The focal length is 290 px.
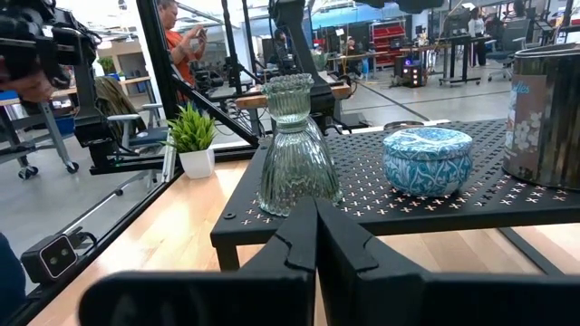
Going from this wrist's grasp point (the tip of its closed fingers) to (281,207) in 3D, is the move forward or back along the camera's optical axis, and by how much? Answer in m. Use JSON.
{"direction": "forward", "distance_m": 0.102}

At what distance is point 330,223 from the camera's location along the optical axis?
0.08 m

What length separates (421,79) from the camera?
152.24 inches

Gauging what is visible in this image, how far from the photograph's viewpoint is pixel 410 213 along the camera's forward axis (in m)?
0.19

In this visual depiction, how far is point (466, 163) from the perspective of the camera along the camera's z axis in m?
0.19

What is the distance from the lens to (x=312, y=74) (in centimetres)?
71.9

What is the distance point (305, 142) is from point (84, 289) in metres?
0.34

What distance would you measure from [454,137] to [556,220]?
3.00 inches

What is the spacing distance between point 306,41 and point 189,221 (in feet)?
1.70

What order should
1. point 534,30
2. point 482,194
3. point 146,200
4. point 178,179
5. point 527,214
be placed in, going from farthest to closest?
point 534,30 → point 178,179 → point 146,200 → point 482,194 → point 527,214

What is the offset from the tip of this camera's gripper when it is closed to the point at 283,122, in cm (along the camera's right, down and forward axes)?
(-1.5, -4.8, 10.1)

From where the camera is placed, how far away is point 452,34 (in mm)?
3622

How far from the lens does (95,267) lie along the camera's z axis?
39.8 centimetres

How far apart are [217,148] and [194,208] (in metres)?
0.30

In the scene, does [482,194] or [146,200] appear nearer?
[482,194]

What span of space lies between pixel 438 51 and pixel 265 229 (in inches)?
167.87

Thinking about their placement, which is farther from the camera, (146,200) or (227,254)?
(146,200)

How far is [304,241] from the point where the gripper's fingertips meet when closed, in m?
0.04

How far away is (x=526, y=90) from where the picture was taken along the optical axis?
195 mm

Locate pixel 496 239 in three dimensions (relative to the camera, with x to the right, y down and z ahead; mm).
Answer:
(257, 94, 361)

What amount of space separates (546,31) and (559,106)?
431.9 centimetres

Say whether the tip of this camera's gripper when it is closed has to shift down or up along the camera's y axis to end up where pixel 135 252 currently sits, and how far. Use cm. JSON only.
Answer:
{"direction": "down", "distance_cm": 10.9}

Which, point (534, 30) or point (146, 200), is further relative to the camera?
point (534, 30)

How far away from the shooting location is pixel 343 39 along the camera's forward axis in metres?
3.73

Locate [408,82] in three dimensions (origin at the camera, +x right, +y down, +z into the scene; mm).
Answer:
(1601, -1091, 3938)

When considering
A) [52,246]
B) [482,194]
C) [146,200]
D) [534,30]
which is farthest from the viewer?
[534,30]

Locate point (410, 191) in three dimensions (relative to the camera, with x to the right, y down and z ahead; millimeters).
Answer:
(86, 19, 208)
